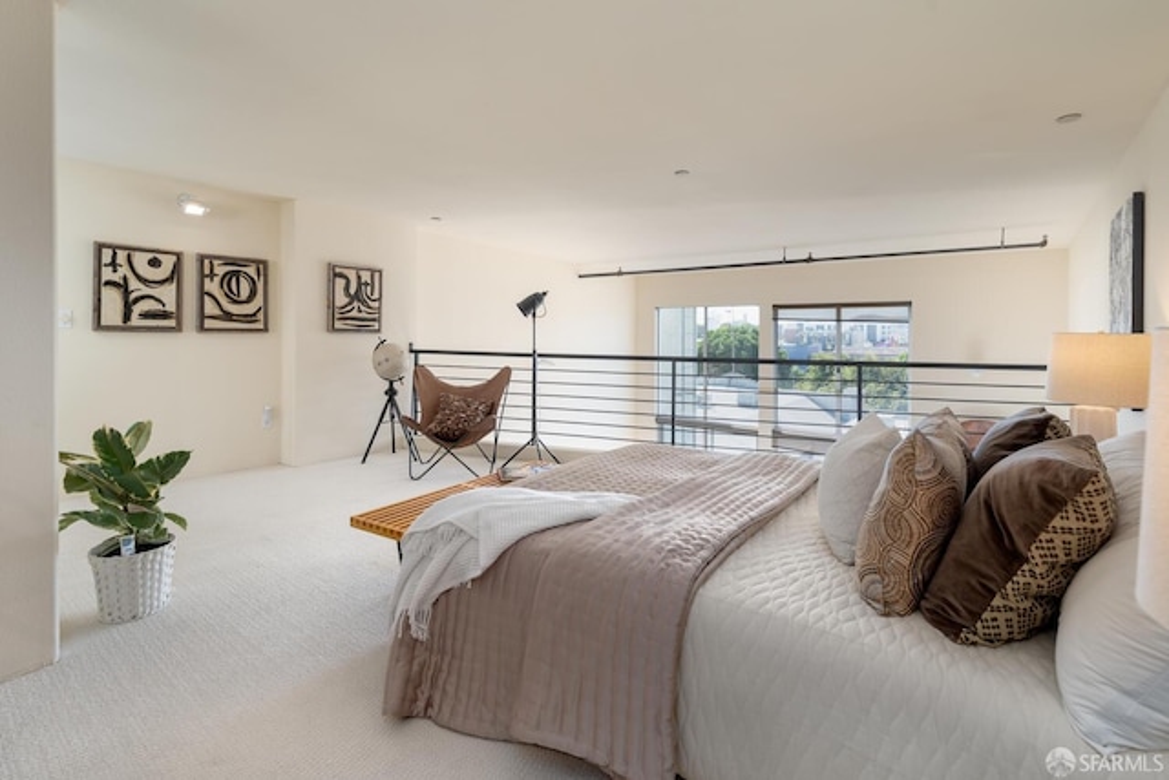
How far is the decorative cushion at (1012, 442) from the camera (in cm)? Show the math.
Opposite edges: (968, 481), (1068, 425)
Physical size ≈ 28.3 cm
Apparent size = √((1068 − 968)² + (481 − 425)²) = 115 px
Focal length ≈ 610 px
Depth = focal length × physical size / apparent size = 610 × 28.3 / 115 = 150.1 cm
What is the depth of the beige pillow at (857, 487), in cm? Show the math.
Opposite edges: (878, 415), (827, 547)
Physical size ≈ 34.3 cm
Apparent size = √((878 − 827)² + (547 − 415)²) = 142 px
Depth = focal length × physical size / apparent size = 610 × 34.3 / 142 = 147.3 cm
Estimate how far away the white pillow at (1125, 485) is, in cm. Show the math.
Opposite edges: (1118, 435), (1135, 534)
Physical size ≈ 19.4 cm
Apparent size = √((1135 − 1118)² + (534 − 435)²) = 100 px
Depth = focal length × physical size / apparent size = 610 × 19.4 / 100 = 118.3 cm
